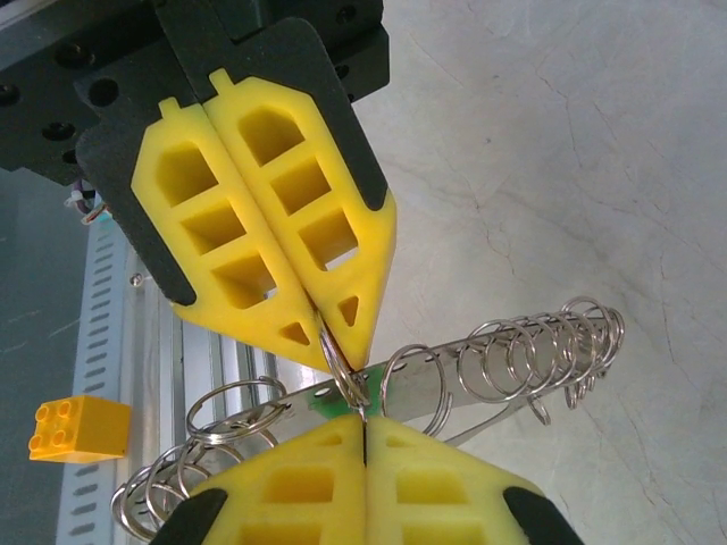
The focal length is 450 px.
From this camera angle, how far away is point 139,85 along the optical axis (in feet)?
0.29

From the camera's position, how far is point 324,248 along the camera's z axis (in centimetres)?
9.9

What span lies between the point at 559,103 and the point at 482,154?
0.06 metres

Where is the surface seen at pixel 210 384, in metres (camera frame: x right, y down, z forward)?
(-0.095, 0.071, 0.286)

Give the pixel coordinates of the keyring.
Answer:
[342,368]

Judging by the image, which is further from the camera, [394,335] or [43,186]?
[43,186]

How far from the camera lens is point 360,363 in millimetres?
97

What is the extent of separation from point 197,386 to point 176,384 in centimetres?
1.6

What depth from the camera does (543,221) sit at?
26.8 cm

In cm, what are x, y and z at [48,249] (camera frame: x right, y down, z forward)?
(-27.1, -2.2, 38.7)

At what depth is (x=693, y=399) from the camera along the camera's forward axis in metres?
0.21

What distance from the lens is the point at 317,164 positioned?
3.53 inches

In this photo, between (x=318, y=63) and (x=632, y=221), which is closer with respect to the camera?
(x=318, y=63)

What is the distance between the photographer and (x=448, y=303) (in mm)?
263

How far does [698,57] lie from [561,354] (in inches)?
10.99

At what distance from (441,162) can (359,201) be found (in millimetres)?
234

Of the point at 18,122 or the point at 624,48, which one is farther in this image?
the point at 624,48

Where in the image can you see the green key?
(331,400)

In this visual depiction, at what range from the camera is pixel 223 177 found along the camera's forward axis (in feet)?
0.28
